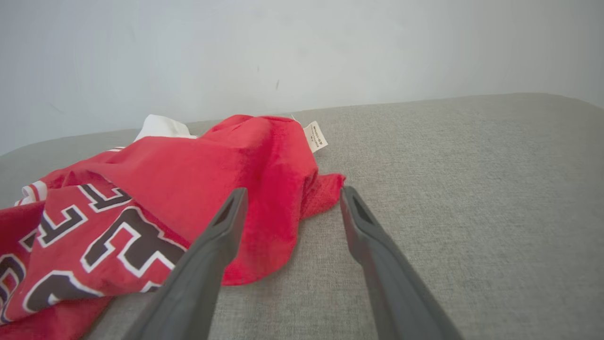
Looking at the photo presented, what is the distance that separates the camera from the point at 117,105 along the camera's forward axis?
1.733 ft

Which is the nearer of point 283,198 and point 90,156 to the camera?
point 283,198

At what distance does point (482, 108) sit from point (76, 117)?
854mm

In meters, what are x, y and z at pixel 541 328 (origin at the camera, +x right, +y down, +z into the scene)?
(0.118, 0.070, 0.106)

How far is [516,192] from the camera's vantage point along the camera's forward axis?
0.543 ft

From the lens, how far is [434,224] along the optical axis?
156 millimetres

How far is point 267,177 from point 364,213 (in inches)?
2.79

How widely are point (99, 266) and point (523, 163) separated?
1.026 feet

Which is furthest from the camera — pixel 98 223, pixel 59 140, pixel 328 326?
pixel 59 140

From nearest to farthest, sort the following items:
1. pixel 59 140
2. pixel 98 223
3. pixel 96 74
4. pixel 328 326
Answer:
1. pixel 328 326
2. pixel 98 223
3. pixel 59 140
4. pixel 96 74

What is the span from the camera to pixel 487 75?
0.424 meters

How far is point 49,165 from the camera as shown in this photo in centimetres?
31.4

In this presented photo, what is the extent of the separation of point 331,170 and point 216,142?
10.9 cm

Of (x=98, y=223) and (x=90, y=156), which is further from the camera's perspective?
(x=90, y=156)

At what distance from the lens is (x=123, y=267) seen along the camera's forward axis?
122 millimetres

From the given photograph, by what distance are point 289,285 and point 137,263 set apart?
8.7 centimetres

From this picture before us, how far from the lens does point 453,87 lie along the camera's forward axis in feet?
1.460

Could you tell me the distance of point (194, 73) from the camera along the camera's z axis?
0.472 m

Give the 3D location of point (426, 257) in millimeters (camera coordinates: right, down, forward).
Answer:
(75, 43, 140)

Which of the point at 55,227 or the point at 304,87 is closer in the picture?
the point at 55,227

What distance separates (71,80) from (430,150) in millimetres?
745

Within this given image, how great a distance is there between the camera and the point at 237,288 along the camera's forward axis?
14.2cm

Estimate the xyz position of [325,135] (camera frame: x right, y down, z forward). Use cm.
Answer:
(2.4, -6.0, 26.4)
